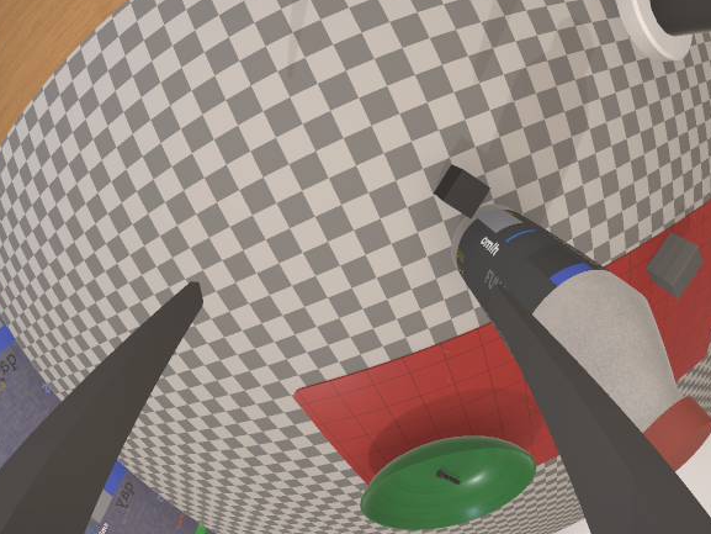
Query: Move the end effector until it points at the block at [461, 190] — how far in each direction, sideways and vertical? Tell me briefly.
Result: Shift it 6.7 cm to the right and 1.5 cm up.
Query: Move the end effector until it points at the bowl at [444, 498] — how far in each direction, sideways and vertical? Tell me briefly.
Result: Shift it 11.2 cm to the right and 36.5 cm down.
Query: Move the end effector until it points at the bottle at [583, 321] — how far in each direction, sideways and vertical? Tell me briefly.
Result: Shift it 8.3 cm to the right and 0.3 cm down.
